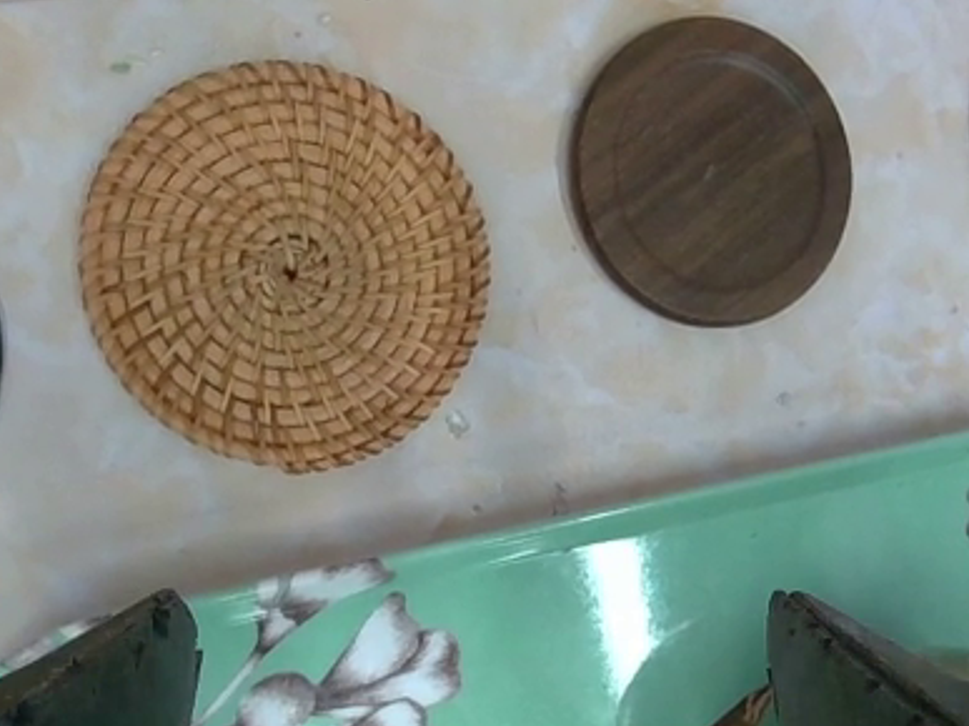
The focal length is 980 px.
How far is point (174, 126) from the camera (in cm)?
25.2
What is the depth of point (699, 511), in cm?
28.9
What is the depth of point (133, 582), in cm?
25.9
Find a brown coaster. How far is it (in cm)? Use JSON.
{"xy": [709, 161], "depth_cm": 28.6}
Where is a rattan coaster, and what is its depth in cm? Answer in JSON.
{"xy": [289, 261], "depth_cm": 25.9}
